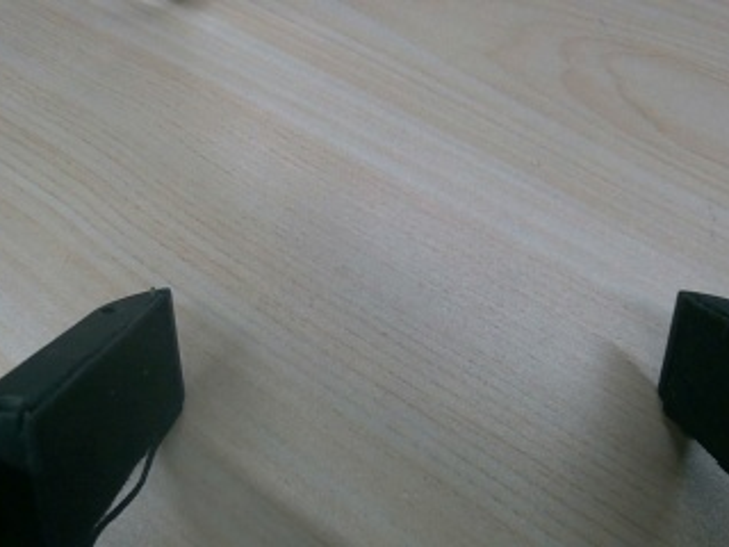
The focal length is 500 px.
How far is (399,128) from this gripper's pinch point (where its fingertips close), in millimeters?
47

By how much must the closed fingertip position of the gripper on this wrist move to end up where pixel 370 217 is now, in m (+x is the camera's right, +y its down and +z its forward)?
(-0.010, -0.019, 0.003)

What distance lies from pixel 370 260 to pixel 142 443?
58mm

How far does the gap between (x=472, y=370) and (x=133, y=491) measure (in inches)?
2.64

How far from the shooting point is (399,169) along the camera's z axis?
12.2cm

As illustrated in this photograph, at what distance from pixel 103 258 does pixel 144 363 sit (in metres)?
0.050

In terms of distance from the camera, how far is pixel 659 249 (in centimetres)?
11.1

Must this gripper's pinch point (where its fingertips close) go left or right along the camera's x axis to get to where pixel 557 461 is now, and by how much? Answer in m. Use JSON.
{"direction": "right", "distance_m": 0.024}

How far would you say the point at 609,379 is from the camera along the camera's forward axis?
9.8cm

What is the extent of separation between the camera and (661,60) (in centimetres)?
13.8

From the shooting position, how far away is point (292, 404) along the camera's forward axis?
0.317 ft

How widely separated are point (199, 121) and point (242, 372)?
2.74 inches

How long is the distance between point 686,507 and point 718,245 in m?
0.059

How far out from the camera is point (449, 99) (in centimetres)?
13.2

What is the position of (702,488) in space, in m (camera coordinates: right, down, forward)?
(0.062, 0.039, 0.088)

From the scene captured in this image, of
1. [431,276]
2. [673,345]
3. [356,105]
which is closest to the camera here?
[673,345]

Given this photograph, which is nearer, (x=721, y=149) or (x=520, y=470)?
(x=520, y=470)

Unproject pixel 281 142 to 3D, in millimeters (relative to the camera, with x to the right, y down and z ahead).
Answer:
(-21, -33, 127)

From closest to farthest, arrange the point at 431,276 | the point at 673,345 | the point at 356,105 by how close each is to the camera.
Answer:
the point at 673,345
the point at 431,276
the point at 356,105

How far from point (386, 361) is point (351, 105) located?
0.231ft

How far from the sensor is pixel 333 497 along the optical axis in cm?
8.9

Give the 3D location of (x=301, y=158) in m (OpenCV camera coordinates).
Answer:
(-0.016, -0.029, 0.124)

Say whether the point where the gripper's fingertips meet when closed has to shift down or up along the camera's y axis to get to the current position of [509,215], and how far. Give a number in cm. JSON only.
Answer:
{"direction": "up", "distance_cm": 2.0}

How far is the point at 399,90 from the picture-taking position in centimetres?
13.4

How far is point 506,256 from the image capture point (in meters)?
0.110

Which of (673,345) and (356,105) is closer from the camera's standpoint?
(673,345)

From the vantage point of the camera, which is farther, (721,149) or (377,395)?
(721,149)
